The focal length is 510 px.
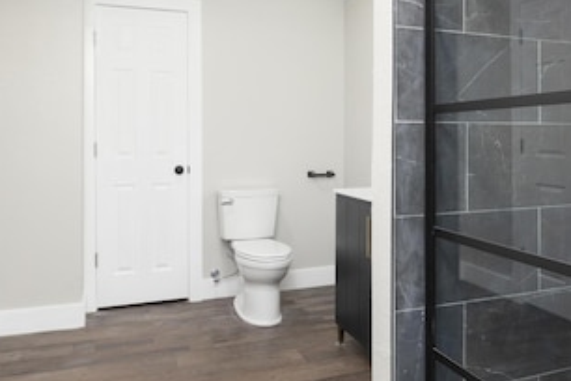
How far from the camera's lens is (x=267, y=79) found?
12.5 feet

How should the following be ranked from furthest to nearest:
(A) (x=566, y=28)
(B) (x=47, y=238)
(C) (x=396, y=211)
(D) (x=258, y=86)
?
(D) (x=258, y=86) → (B) (x=47, y=238) → (C) (x=396, y=211) → (A) (x=566, y=28)

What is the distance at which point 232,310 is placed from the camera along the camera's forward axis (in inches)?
140

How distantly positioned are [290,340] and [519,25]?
2.16 metres

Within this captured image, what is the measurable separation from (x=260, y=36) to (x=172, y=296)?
6.54 feet

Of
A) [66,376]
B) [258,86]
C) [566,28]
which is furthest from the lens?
[258,86]

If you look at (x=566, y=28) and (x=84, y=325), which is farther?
(x=84, y=325)

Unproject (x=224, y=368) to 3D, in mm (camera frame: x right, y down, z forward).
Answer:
(-296, 882, 2685)

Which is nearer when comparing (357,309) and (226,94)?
(357,309)

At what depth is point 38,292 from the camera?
3.20m

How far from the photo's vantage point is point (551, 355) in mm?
1542

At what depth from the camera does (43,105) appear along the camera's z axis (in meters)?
3.09

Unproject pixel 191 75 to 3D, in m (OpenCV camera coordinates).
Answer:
(-0.67, -0.84, 3.63)

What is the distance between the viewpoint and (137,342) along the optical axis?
10.0ft

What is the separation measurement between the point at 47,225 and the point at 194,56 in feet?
4.81

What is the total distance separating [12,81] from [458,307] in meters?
2.74

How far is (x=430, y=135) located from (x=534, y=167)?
1.09 ft

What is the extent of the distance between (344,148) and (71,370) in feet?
7.82

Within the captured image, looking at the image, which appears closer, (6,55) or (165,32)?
(6,55)

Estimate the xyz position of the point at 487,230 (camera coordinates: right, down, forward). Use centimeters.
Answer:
(62, 12, 153)

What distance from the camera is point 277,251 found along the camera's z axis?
3.25m

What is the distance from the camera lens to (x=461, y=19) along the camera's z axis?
155 centimetres

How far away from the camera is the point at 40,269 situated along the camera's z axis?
319 cm
